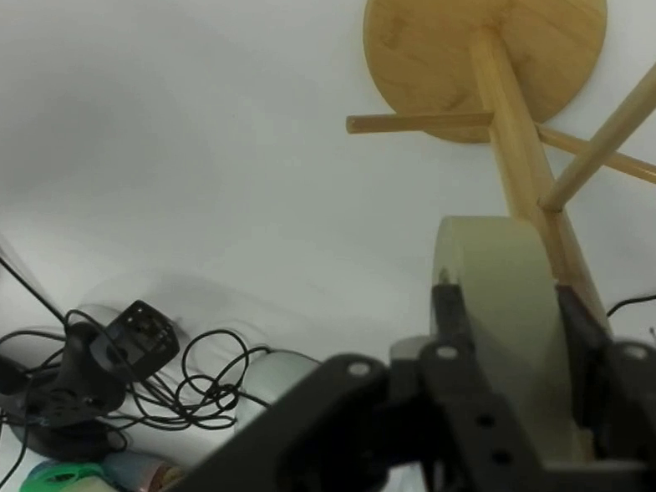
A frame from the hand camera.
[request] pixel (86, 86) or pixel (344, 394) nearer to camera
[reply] pixel (344, 394)
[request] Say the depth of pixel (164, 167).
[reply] 50.1 cm
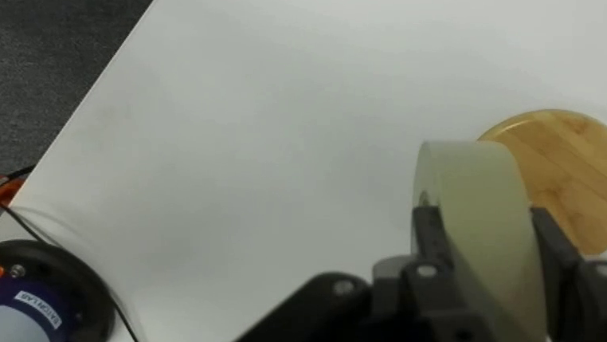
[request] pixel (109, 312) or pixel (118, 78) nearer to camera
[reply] pixel (118, 78)
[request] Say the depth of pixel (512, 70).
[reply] 46.6 cm
